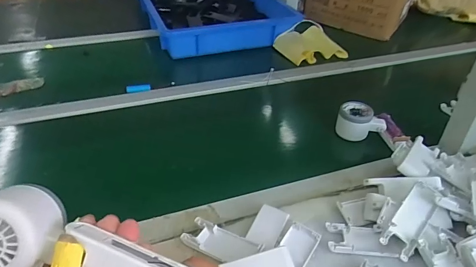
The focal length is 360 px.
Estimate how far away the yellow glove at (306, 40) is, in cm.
93.6
